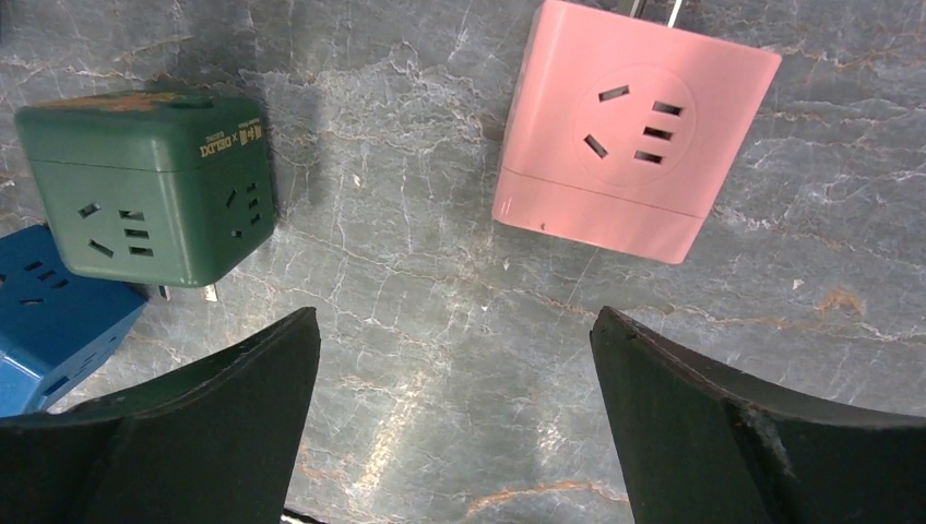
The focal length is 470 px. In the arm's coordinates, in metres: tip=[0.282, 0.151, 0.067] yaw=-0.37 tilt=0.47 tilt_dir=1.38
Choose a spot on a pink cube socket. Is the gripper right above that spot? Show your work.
Pink cube socket: pixel (633, 131)
Where the gripper would land: (470, 243)
Error right in the picture ~ 0.047 m
Error up in the picture ~ 0.058 m
Picture right, in the arm's axes = (cos(yaw), sin(yaw)) = (cos(-0.37), sin(-0.37)) = (0.932, -0.362)
Picture up, in the arm's axes = (-sin(yaw), cos(yaw)) = (0.362, 0.932)
Move = error right * picture right + error up * picture up = 0.047 * (0.932, -0.362) + 0.058 * (0.362, 0.932) = (0.065, 0.037) m
Target = tip + move = (0.282, 0.151) + (0.065, 0.037) = (0.347, 0.188) m
Distance to move = sqrt(0.065**2 + 0.037**2) = 0.075 m
Lined up (within 0.02 m)? 0.075 >= 0.02, so no
